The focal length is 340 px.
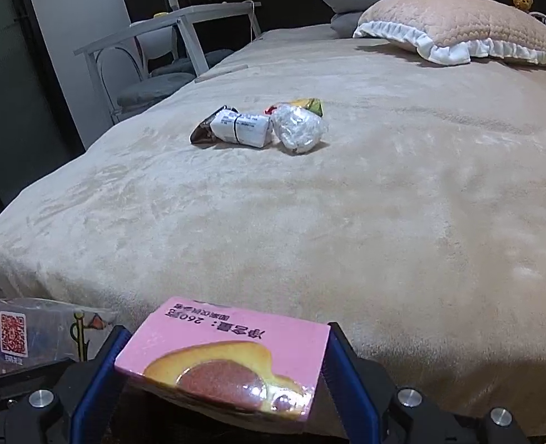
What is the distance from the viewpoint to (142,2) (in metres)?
1.891

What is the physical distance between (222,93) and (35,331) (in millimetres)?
566

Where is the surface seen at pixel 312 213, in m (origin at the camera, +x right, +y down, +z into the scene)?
(0.033, -0.007, 0.278)

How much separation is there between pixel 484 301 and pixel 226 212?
21.7cm

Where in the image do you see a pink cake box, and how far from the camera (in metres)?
(227, 367), 0.091 metres

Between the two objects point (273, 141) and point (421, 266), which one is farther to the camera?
point (273, 141)

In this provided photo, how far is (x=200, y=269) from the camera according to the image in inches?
9.75

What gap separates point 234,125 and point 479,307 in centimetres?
31.5

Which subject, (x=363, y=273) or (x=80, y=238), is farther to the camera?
(x=80, y=238)

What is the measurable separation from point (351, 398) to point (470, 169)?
0.940 ft

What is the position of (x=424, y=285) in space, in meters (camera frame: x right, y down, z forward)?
(0.102, 0.040, 0.210)

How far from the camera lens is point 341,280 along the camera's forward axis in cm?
22.4

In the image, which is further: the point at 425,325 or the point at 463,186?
the point at 463,186

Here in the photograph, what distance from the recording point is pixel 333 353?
105 mm

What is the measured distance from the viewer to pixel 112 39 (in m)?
1.128

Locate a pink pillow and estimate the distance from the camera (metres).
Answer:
(460, 26), 0.600 metres

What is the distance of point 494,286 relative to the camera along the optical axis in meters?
0.198

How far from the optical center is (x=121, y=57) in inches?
62.92

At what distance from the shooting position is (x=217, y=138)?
430 millimetres
